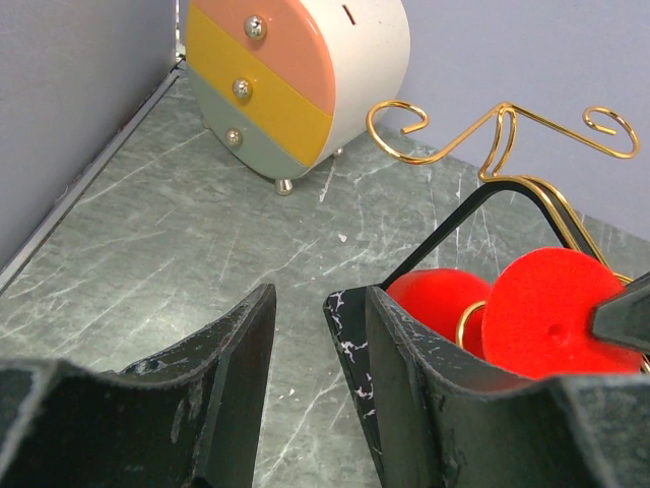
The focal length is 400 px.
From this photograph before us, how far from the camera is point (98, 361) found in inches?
15.35

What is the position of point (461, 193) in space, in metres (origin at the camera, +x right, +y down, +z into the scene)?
(0.239, -0.092, 0.689)

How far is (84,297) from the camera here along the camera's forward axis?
417 mm

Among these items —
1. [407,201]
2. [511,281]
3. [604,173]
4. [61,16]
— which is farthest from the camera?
[604,173]

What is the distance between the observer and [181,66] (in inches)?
25.74

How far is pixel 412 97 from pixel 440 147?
11.5 cm

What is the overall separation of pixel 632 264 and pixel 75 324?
894mm

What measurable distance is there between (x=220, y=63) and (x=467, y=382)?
487 mm

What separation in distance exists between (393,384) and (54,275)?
44.1 cm

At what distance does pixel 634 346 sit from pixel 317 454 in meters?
0.325

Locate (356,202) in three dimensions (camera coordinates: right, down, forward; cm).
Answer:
(5.0, -6.6, 60.3)

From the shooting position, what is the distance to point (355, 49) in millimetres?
408

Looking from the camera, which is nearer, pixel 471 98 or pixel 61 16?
pixel 61 16

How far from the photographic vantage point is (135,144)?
53.6 centimetres

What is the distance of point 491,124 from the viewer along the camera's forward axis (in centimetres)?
67.1

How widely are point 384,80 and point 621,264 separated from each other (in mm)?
584

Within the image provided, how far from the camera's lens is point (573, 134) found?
314 millimetres

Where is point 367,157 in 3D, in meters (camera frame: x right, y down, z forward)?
(0.072, -0.149, 0.663)

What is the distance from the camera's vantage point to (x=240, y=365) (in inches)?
3.67

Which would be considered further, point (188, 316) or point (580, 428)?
point (188, 316)

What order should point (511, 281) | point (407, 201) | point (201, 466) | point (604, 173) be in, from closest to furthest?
point (201, 466) < point (511, 281) < point (407, 201) < point (604, 173)

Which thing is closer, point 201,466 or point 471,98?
point 201,466

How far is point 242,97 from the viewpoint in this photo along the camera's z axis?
0.458 meters
